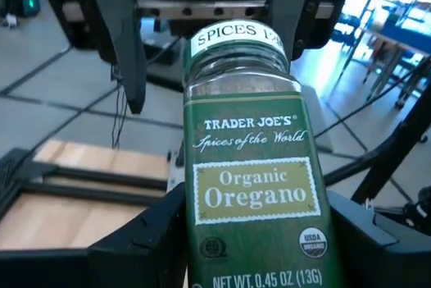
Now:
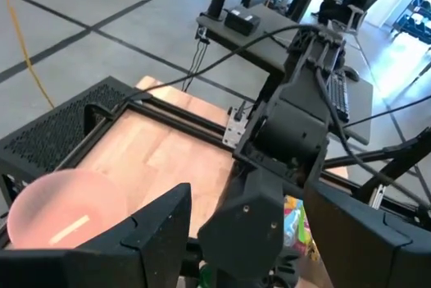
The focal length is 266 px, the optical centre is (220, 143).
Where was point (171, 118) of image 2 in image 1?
[90, 190]
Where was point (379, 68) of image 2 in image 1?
[308, 69]
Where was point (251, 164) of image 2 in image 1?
moved
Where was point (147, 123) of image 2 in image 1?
[53, 207]
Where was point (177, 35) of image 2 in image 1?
[103, 82]
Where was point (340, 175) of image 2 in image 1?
hidden
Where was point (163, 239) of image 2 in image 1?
on the gripper
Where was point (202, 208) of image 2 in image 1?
out of view
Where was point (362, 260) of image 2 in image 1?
on the gripper
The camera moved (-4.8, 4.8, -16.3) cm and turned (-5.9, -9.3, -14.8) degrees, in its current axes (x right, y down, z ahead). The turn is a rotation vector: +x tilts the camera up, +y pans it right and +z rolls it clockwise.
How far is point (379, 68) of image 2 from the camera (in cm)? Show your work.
Same point in image 1: (308, 69)
Lens distortion: small
Corrected for the turn = (308, 69) rotated by (5.9, 9.3, 14.8) degrees = (385, 66)
Shift in x = 385 - 379 = 6 px, too small to triangulate
Depth by eye ≈ 422.7 cm
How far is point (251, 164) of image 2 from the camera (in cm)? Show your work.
Same point in image 1: it moved, so can't triangulate
Depth by eye ≈ 24.4 cm
